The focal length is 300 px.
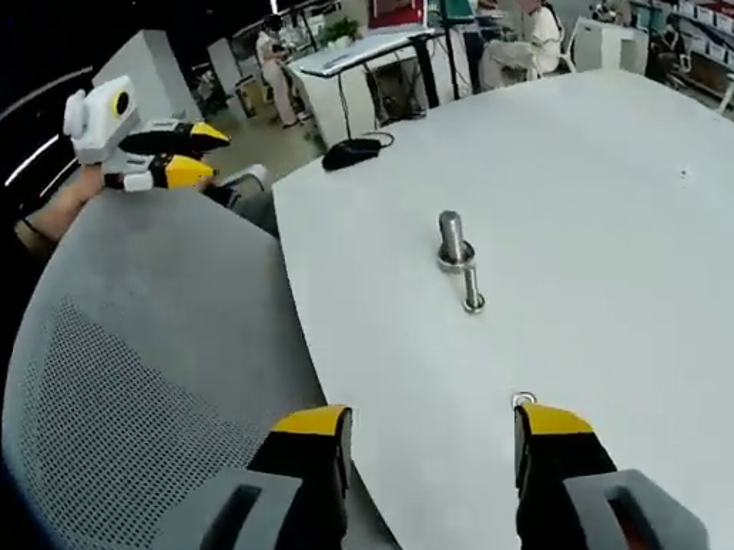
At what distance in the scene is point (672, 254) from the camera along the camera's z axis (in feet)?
0.65

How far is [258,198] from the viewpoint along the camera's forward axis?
999 millimetres

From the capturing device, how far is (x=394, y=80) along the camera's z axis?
2227 mm

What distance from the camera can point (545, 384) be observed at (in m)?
0.19

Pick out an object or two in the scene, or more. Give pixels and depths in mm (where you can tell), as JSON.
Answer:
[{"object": "washer", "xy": [522, 399]}, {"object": "stud", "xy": [452, 241], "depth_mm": 268}, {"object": "black mouse", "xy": [352, 148], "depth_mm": 510}]

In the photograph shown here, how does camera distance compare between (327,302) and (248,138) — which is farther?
(248,138)

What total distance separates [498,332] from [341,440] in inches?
7.58

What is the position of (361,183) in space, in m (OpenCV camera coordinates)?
(-0.012, -0.146, 0.468)

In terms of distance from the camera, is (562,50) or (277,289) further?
(562,50)

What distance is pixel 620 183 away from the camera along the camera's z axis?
11.28 inches

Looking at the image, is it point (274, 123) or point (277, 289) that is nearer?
point (277, 289)

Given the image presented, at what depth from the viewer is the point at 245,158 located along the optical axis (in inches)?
134.95

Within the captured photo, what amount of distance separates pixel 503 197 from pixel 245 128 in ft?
18.01

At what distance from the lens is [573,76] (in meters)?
0.57

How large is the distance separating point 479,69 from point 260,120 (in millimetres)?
4042

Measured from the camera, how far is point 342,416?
101mm

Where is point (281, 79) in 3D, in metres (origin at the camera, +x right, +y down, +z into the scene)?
(-1.247, -2.547, 3.268)

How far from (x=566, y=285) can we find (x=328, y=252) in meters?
0.28
